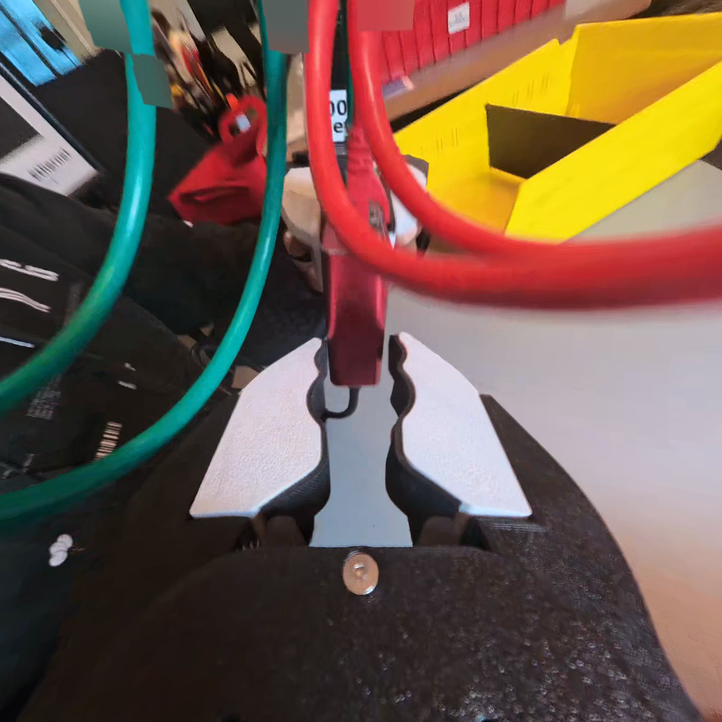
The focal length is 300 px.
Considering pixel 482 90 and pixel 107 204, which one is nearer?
pixel 482 90

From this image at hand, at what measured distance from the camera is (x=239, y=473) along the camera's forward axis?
0.070 m

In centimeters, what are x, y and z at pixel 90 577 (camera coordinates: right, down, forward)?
(-18.4, 14.7, 20.6)

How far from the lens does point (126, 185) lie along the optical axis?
92mm

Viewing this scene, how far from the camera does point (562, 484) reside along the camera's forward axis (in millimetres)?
68

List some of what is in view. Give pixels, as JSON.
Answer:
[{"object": "red cord", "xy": [365, 172]}, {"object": "yellow bin", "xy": [586, 137]}]

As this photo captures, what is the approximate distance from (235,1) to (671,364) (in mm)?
4759

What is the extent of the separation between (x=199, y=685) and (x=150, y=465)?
0.272 metres

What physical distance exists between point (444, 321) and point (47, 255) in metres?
0.371

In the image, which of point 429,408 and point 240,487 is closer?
point 240,487

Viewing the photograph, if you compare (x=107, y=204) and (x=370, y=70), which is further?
(x=107, y=204)

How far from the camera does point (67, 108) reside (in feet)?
2.314

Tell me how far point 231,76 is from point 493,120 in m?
4.282

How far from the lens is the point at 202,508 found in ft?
0.207

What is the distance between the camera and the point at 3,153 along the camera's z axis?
0.462 m

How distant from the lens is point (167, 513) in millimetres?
62

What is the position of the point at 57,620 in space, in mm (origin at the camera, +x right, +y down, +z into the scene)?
(-192, 164, 191)

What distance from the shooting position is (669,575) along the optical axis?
16.2 cm
